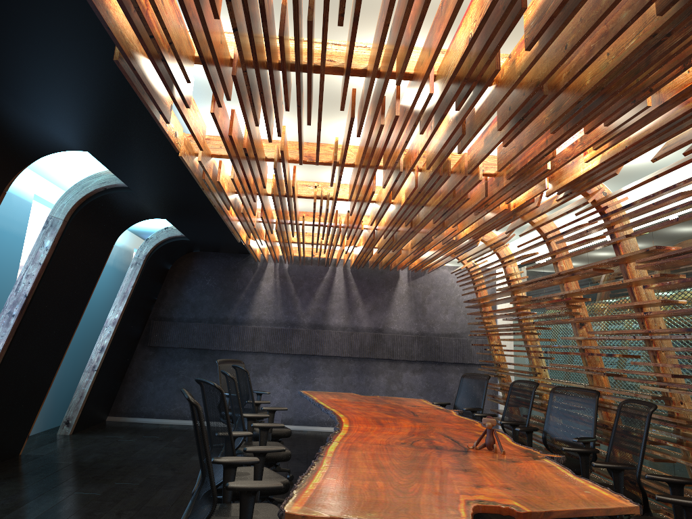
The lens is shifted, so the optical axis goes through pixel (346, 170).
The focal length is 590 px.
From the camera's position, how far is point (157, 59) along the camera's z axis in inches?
126

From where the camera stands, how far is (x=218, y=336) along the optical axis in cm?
1088

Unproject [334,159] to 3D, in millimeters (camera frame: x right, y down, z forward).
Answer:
(-94, -91, 4701)

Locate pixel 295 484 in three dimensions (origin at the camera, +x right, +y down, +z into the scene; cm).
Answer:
(-26, 161, 303)

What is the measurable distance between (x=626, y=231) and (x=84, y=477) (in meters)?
6.08

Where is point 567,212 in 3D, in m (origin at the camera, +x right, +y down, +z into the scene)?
(2.10, 0.40, 5.60)

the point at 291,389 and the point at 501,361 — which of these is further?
the point at 291,389

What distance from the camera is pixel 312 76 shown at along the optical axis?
11.1 ft

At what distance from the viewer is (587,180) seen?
16.1 ft

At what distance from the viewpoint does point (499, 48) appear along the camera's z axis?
2.82m

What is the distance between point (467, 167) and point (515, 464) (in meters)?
2.17

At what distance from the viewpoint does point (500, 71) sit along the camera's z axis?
3.44m

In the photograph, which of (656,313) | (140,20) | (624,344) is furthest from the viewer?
(624,344)

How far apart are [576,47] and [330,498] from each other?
2.43 metres

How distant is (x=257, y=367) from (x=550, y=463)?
7552mm

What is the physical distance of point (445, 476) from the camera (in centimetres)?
346

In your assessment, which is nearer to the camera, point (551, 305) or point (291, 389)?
point (551, 305)

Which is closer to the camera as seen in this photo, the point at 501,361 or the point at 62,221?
the point at 62,221

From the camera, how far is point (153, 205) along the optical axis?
24.0 feet

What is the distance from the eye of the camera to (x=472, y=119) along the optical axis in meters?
4.02

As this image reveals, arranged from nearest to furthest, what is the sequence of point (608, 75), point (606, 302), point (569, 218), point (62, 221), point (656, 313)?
point (608, 75), point (656, 313), point (62, 221), point (606, 302), point (569, 218)

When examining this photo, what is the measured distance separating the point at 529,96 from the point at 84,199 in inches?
202

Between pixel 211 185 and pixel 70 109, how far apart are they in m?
1.82
